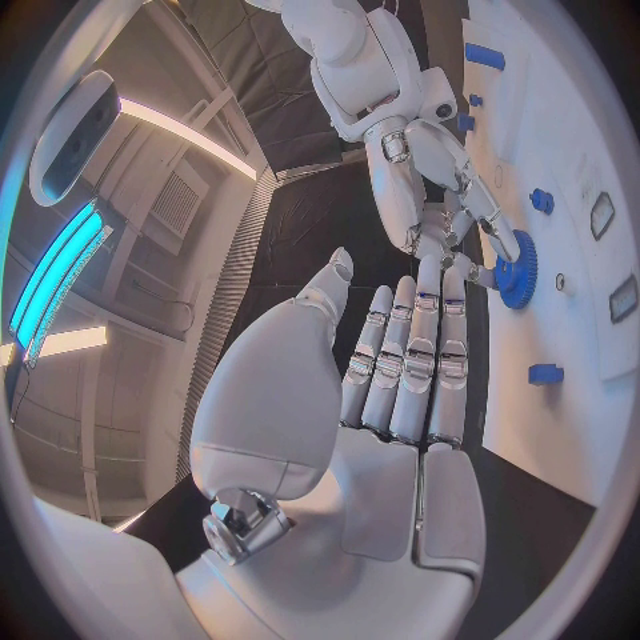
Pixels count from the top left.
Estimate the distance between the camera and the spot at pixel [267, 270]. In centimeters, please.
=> approx. 107cm
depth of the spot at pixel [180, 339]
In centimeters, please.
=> approx. 129cm
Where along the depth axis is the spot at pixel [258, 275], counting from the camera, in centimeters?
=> approx. 111cm
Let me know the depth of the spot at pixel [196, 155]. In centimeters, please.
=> approx. 135cm
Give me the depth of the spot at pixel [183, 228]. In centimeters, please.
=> approx. 139cm
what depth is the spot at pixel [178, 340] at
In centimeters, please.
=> approx. 128cm
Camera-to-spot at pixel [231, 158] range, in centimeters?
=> approx. 130cm
